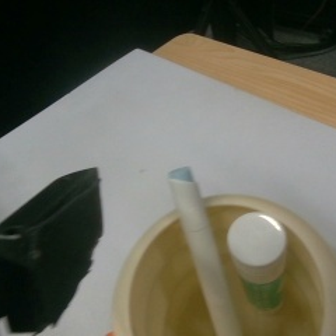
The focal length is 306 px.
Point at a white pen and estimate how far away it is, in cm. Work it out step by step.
Location: (200, 237)
Endpoints: (192, 256), (218, 249)
Size in pixels = √((218 − 192)² + (256 − 249)²) = 27 px
Actual size ≈ 1.2 cm
Depth = focal length × actual size / size in pixels = 306 × 1.2 / 27 = 13.6 cm
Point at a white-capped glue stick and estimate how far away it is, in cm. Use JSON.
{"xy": [259, 263], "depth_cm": 12.5}
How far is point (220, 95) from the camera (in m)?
0.357
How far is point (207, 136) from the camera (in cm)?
31.8
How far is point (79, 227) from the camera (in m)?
0.071
